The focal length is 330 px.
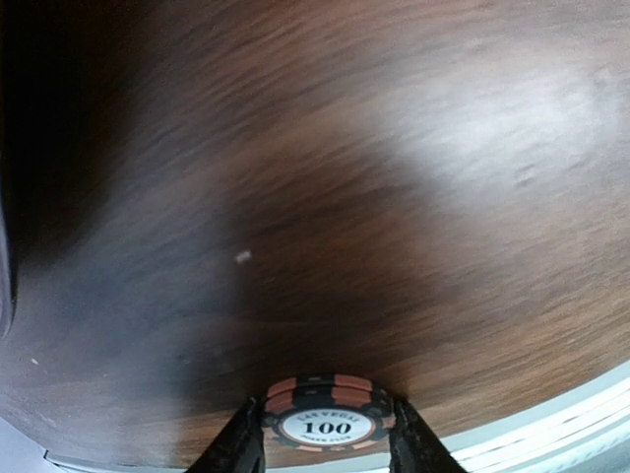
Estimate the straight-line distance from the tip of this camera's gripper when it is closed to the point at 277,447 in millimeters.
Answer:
38

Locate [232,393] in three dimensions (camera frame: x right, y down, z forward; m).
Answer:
(-0.027, 0.044, 0.090)

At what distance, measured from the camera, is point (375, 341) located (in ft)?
0.244

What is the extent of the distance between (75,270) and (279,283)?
0.167 feet

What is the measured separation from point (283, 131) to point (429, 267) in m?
0.037

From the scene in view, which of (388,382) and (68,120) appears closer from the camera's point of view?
(68,120)

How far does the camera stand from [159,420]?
10.7 cm

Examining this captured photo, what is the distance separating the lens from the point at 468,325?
0.072 meters

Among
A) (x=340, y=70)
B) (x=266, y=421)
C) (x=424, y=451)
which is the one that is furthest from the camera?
(x=266, y=421)

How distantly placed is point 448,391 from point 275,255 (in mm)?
69

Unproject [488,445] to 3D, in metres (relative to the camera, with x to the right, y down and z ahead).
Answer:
(0.076, 0.091, 0.120)

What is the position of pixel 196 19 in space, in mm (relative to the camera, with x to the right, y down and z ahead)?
(-18, -33, 37)

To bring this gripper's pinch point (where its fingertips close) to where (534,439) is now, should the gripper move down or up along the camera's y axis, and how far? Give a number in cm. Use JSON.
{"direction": "down", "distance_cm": 4.3}

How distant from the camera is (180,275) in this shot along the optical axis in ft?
0.210

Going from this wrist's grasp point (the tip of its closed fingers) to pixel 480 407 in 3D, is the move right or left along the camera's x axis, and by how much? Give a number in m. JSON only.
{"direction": "right", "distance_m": 0.054}

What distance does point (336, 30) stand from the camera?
3.9 centimetres

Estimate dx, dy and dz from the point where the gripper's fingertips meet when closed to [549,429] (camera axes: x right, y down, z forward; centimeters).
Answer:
(10.9, 3.5, 2.5)

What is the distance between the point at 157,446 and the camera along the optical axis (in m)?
0.128

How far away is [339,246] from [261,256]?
15 mm

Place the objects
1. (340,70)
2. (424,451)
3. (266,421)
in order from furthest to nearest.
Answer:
(266,421) > (424,451) > (340,70)

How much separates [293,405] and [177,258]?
0.048 metres

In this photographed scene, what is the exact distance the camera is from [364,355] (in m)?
0.078

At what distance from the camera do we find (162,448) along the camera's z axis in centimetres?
12.8

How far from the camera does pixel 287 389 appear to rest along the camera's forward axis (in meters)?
0.082

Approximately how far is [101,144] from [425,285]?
0.067 m

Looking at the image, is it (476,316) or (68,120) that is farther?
(476,316)

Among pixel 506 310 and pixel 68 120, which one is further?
pixel 506 310
